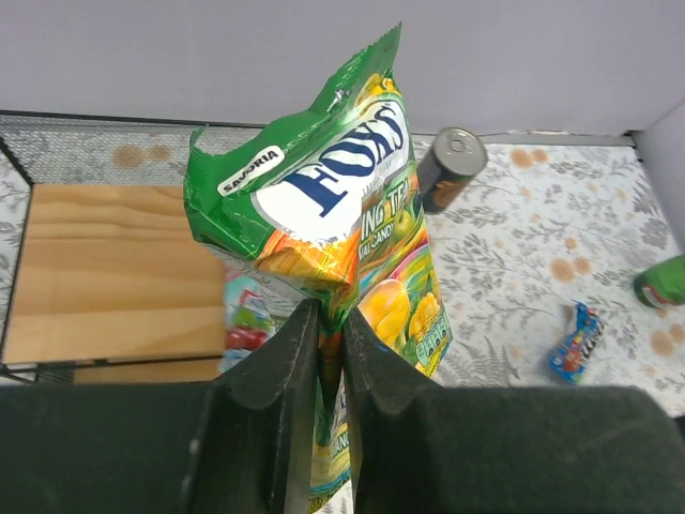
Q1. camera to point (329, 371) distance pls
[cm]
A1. 12.4

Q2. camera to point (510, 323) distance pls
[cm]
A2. 58.4

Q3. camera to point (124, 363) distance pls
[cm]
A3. 32.4

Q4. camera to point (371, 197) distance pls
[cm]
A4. 14.0

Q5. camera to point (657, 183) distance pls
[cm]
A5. 75.8

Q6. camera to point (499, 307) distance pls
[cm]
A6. 59.0

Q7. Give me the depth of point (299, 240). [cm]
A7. 11.2

